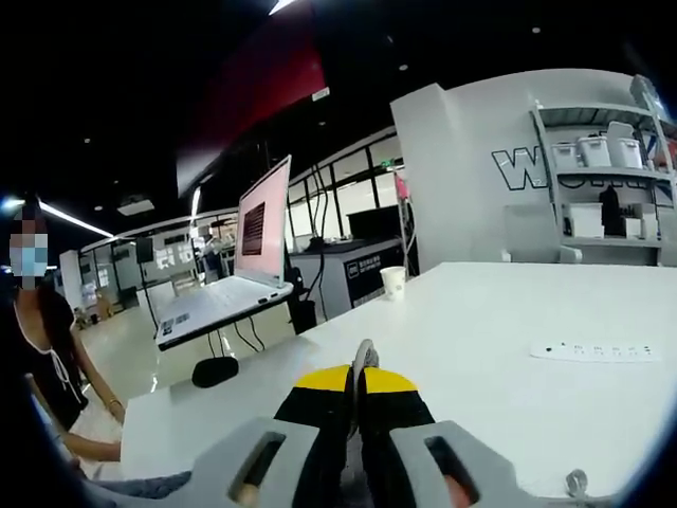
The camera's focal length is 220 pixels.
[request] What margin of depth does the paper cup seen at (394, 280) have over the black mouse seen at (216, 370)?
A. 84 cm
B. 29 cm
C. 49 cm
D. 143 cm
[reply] B.
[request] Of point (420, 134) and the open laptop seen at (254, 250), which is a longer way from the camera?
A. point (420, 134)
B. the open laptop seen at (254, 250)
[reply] A.
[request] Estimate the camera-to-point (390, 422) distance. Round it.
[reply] 6 cm
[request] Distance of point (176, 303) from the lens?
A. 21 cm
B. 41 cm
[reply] B.
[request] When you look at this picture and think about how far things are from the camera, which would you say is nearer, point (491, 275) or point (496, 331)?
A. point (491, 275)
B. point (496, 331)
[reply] B.
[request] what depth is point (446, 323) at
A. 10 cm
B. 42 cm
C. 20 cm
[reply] B.
